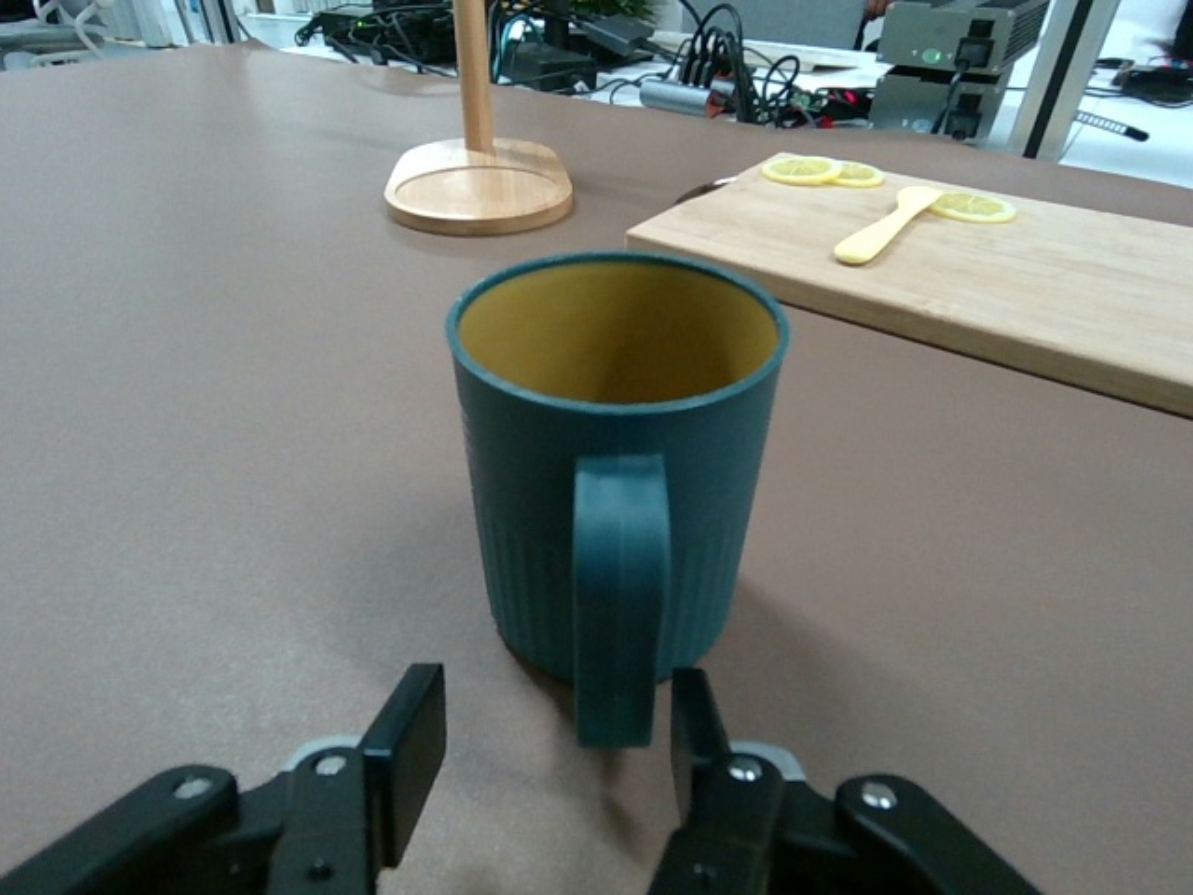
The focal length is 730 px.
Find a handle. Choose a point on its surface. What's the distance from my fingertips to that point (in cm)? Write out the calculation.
Where the fingertips would meet: pixel (556, 728), depth ≈ 16.4 cm
Handle: pixel (623, 517), depth ≈ 13.4 cm
Ahead = object depth - fingertip depth = 13.4 - 16.4 = -3.0 cm
Right of the fingertips ≈ 1.4 cm
Down from the fingertips ≈ -5.1 cm
Straight-line distance = √(ahead² + right² + down²) = √((-3.0)² + 1.4² + (-5.1)²) = 6.1 cm
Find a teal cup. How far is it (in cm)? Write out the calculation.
Location: (619, 371)
Edges: (543, 670), (635, 253)
Span in pixels = √((635 - 543)² + (670 - 253)²) = 427 px
Actual span ≈ 11.9 cm
Depth = focal length × actual span / span in pixels = 730 × 11.9 / 427 = 20.3 cm
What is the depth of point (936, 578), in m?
0.24
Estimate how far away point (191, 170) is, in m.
0.60
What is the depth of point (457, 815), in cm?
17.3
